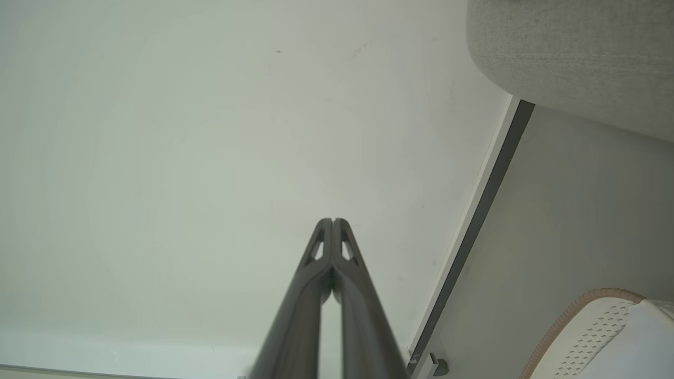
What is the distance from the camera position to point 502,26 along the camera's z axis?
245mm

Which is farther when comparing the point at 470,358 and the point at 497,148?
the point at 470,358

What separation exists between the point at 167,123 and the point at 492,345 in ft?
3.25

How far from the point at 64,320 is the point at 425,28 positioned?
4.733 ft

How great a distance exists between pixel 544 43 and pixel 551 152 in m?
0.45

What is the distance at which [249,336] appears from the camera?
96.2cm

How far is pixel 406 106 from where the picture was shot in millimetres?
581

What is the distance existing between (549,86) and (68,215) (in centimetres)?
103.3

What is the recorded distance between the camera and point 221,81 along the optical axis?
0.53 metres

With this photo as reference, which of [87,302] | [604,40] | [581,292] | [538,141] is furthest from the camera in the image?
[87,302]

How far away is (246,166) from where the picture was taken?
632mm

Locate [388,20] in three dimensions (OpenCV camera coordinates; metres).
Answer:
(0.104, -0.375, 0.495)

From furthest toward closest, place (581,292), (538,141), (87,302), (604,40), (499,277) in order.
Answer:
(87,302), (499,277), (538,141), (581,292), (604,40)

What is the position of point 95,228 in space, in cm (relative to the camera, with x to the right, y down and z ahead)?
(-66.8, 4.9, 68.3)

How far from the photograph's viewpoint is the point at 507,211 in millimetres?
665

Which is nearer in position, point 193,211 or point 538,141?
point 538,141

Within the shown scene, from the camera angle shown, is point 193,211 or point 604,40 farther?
point 193,211

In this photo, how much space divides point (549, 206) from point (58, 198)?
1.19m

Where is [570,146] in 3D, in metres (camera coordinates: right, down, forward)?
(0.477, -0.132, 0.501)

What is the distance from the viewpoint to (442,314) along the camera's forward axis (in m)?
0.94

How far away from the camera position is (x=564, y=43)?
188 mm

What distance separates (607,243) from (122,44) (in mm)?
981

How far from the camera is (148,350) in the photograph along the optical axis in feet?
3.20
